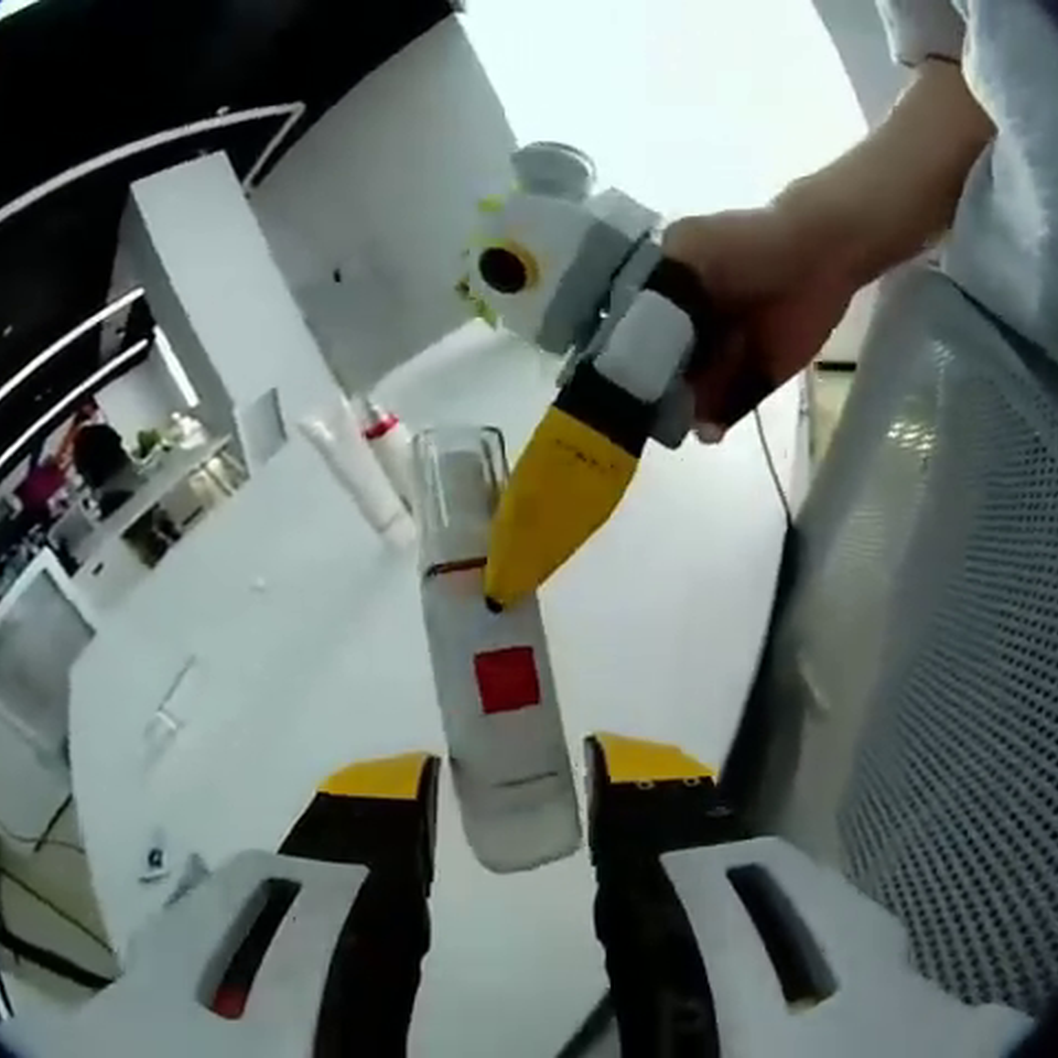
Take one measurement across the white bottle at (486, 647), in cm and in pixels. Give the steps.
Physical span ≈ 2.7 cm
Opposite edges: (431, 658), (542, 637)
Apparent span = √((542 - 431)² + (658 - 637)²) = 113 px
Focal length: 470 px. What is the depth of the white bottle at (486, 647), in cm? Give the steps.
Distance from the camera = focal length × physical span / apparent span = 470 × 2.7 / 113 = 11.2 cm
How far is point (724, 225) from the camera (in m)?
0.14
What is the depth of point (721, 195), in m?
1.66
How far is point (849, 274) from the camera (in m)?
0.14
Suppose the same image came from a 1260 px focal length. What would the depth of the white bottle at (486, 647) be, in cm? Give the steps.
Distance from the camera = focal length × physical span / apparent span = 1260 × 2.7 / 113 = 30.1 cm
